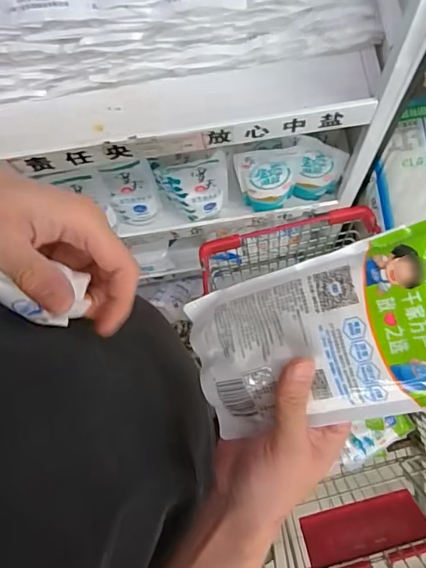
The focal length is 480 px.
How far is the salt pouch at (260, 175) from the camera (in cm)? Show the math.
Endpoints: (264, 149), (264, 211)
Physical span ≈ 10.8 cm
Span in the image = 211 − 149 = 62 px
Distance from the camera = focal length × physical span / span in the image = 480 × 10.8 / 62 = 83.6 cm
